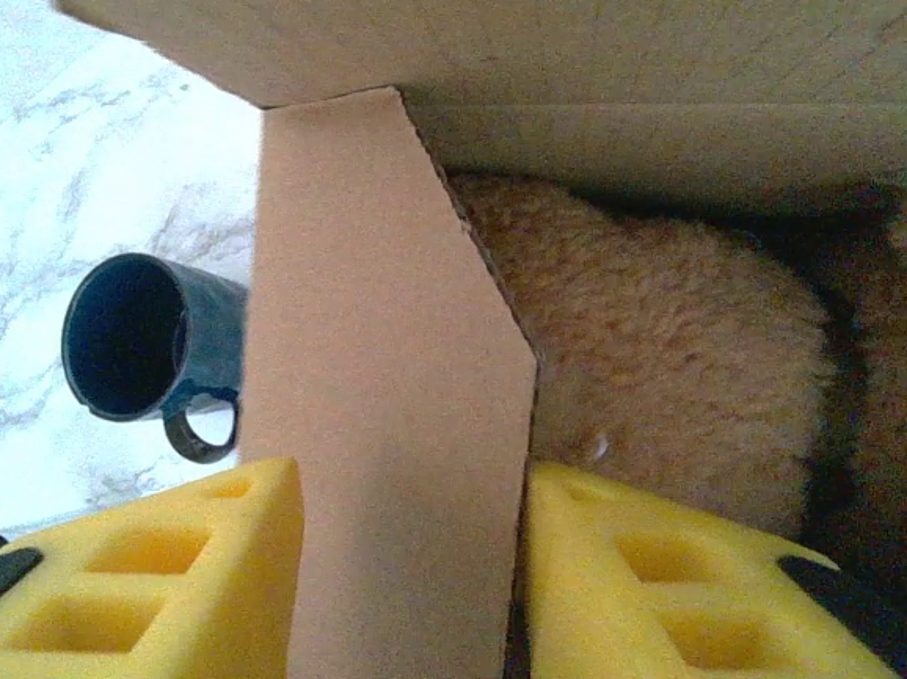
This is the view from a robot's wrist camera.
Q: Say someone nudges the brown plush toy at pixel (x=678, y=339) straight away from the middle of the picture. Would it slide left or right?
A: right
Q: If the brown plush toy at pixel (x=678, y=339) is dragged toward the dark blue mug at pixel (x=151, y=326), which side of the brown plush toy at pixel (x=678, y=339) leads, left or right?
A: left
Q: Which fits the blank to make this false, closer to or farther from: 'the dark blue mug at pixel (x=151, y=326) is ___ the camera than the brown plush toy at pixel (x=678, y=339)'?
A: closer to
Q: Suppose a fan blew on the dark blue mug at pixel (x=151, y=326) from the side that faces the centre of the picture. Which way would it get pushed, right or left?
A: left
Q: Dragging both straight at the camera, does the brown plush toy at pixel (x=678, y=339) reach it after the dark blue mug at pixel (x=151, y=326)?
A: no
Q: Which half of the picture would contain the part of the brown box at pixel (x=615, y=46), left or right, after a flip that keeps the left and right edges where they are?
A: right
